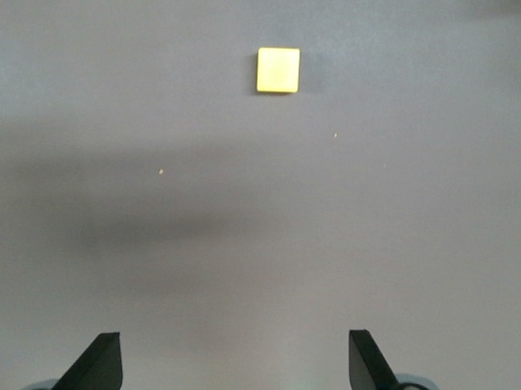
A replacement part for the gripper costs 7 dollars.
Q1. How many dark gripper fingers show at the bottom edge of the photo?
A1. Two dark gripper fingers show at the bottom edge.

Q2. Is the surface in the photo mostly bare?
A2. Yes, the surface is mostly bare.

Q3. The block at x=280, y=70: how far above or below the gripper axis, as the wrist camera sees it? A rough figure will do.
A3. Up: 18 cm.

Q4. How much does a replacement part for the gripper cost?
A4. 7 dollars

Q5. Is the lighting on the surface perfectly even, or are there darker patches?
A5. The lighting is uneven, with soft darker patches on the surface.

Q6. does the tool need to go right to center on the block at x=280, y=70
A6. Yes.

